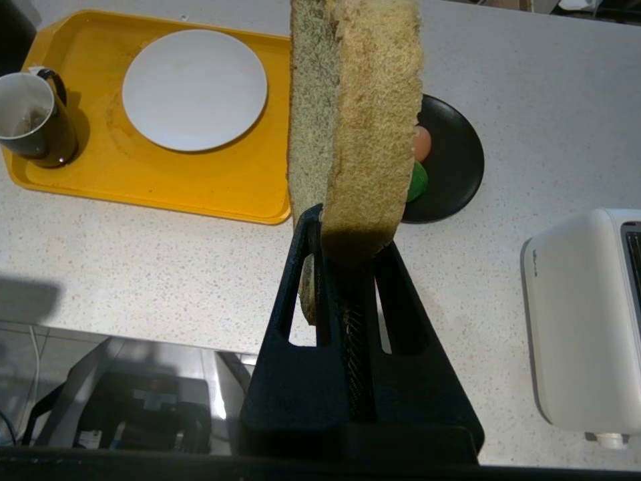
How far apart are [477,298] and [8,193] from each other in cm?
64.6

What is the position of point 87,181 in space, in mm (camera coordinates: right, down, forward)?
(-322, -82, 571)

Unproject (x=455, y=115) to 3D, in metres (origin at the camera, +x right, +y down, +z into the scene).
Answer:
(0.196, -0.182, 0.633)

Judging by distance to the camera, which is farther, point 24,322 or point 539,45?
point 539,45

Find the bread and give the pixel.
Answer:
(356,120)

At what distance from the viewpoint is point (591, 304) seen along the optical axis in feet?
1.47

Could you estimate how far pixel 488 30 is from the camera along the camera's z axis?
2.333 ft

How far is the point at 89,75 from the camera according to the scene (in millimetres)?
620

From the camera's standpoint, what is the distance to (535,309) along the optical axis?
1.774ft

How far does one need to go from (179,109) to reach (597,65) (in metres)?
0.67

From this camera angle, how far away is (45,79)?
50.3 cm

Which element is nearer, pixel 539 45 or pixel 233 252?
pixel 233 252

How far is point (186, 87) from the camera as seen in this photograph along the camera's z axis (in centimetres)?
61.7

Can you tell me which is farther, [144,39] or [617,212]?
[144,39]

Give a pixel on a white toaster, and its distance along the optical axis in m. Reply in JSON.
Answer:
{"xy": [582, 320], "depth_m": 0.459}

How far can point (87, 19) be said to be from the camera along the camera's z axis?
25.13 inches

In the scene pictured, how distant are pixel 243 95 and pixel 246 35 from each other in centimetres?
10.7

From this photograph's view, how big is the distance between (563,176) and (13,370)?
1.52 metres

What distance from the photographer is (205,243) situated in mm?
561
